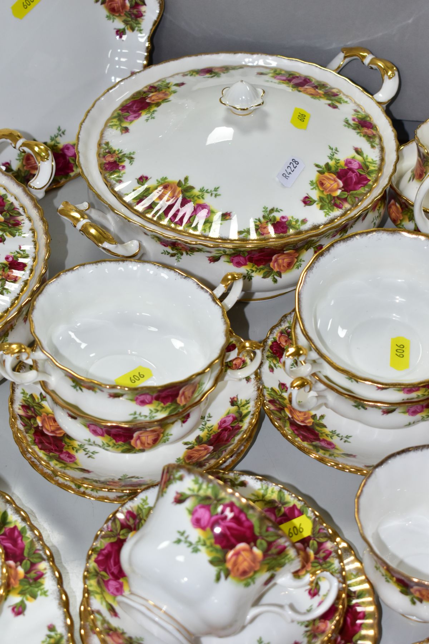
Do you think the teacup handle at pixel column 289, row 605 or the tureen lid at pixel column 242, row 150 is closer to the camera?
teacup handle
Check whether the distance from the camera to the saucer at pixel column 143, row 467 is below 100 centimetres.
yes
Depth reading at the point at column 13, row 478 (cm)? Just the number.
70.6
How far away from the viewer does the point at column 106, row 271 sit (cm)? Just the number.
68.9
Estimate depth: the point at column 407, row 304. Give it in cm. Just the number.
73.0
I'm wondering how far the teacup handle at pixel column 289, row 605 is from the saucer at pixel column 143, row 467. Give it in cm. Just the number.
13.4
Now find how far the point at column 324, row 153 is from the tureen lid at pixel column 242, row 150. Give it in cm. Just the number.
5.8
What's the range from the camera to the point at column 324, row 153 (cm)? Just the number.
72.8
